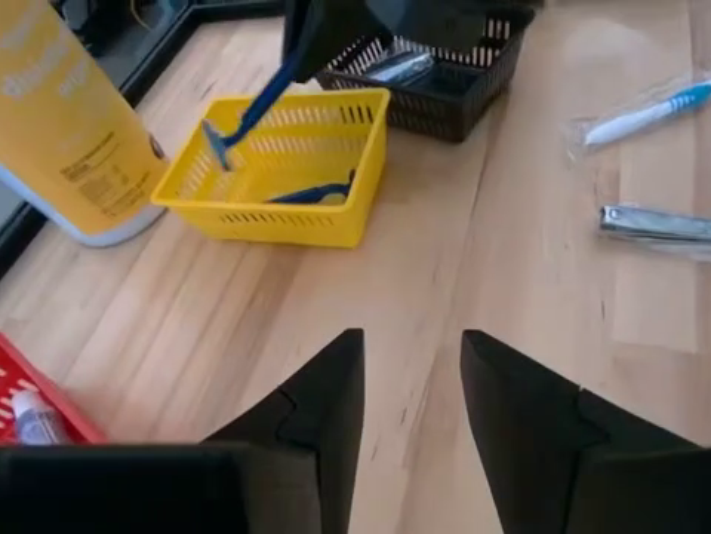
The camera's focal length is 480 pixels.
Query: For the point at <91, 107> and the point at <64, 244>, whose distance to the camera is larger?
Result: the point at <64, 244>
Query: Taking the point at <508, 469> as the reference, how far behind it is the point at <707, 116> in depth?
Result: 24.2 cm
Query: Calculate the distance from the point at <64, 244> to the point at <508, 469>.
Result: 45.2 cm
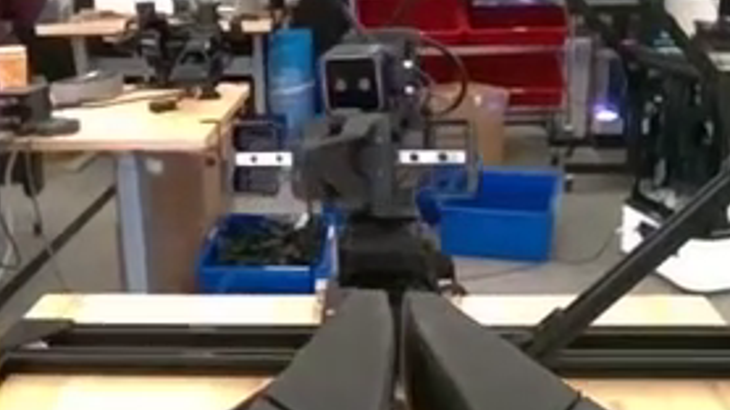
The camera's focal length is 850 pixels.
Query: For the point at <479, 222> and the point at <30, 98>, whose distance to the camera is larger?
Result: the point at <479, 222>
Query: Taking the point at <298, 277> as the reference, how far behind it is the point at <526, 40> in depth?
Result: 157.0 cm
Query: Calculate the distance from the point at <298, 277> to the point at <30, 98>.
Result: 93.5 cm
